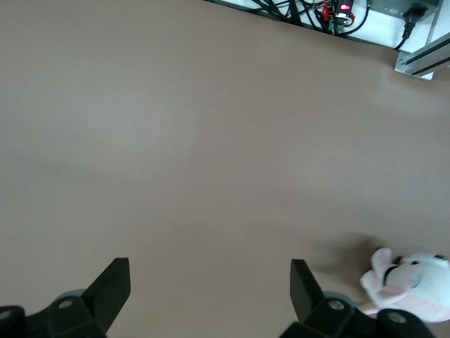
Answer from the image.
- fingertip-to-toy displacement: right 12.4 inches, down 5.7 inches, forward 10.4 inches
